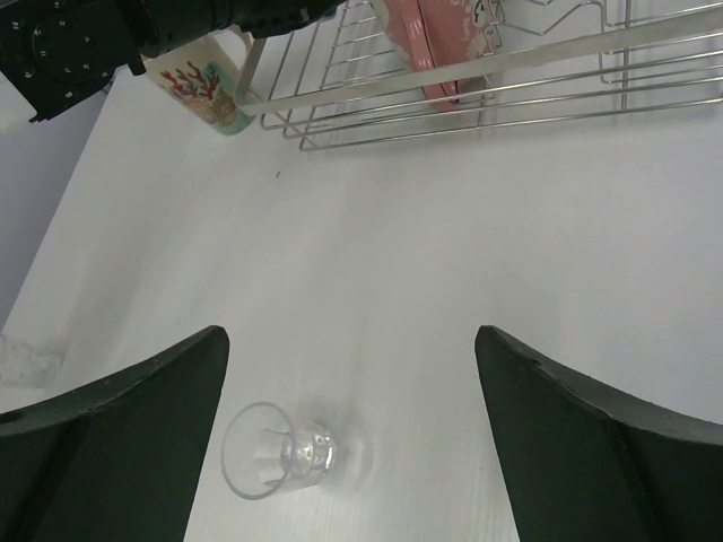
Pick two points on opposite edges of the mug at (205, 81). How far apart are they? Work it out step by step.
Actual span ~ 7.8 cm
Endpoints: (185, 106), (227, 55)
Apparent span = sqrt((227 - 185)**2 + (106 - 55)**2) = 66 px
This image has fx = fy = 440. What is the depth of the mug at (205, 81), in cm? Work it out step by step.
Distance = focal length * actual span / apparent span = 440 * 7.8 / 66 = 52.0 cm
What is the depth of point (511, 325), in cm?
32.7
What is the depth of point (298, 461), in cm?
30.8
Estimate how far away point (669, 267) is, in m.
0.294
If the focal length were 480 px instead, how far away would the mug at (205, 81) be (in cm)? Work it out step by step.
Distance = focal length * actual span / apparent span = 480 * 7.8 / 66 = 56.7 cm
